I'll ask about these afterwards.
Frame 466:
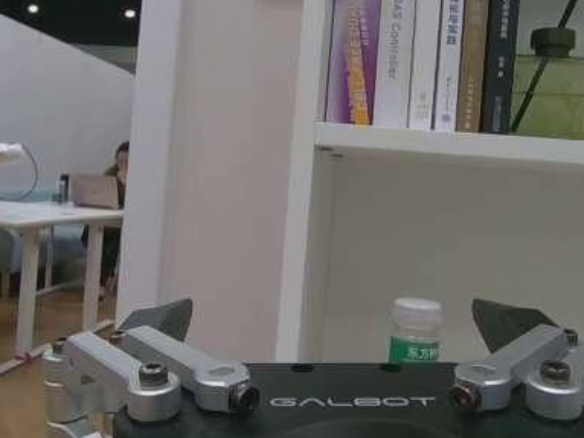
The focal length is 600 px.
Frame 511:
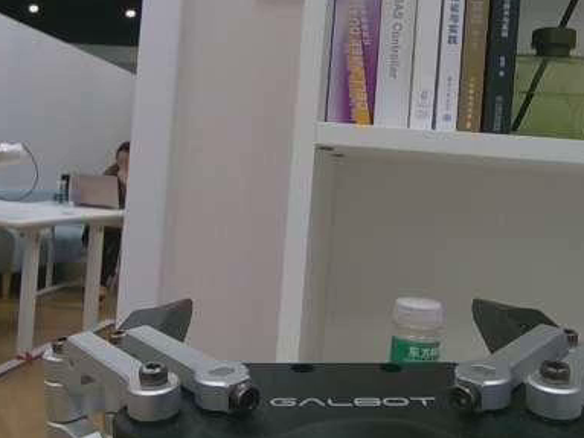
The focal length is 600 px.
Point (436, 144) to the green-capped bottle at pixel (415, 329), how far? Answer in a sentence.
In the real scene, point (436, 144) and the green-capped bottle at pixel (415, 329) are separated by 0.15 m, point to point.
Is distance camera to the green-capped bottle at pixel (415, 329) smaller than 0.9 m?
Yes.
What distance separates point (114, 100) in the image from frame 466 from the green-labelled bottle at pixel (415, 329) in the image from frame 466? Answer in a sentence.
The vector from point (114, 100) in the image from frame 466 to the green-labelled bottle at pixel (415, 329) in the image from frame 466 has a length of 5.92 m.
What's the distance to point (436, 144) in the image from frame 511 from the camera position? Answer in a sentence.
The photo places point (436, 144) in the image from frame 511 at a depth of 0.47 m.
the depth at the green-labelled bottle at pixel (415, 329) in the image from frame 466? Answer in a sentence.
The green-labelled bottle at pixel (415, 329) in the image from frame 466 has a depth from the camera of 0.49 m.
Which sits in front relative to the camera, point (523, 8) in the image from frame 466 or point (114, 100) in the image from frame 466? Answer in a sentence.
From the camera's viewpoint, the closer of point (523, 8) in the image from frame 466 and point (114, 100) in the image from frame 466 is point (523, 8) in the image from frame 466.
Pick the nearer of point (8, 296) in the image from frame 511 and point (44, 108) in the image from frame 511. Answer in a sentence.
Of point (8, 296) in the image from frame 511 and point (44, 108) in the image from frame 511, the shallower in depth is point (8, 296) in the image from frame 511.
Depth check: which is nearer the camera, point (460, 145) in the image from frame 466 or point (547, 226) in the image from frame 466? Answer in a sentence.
Looking at point (460, 145) in the image from frame 466 and point (547, 226) in the image from frame 466, the camera sits closer to point (460, 145) in the image from frame 466.
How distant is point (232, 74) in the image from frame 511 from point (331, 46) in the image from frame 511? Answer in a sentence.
The real-world distance between point (331, 46) in the image from frame 511 and point (232, 74) in the image from frame 511 is approximately 0.24 m.
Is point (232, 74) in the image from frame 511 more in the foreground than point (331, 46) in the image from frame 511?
No.
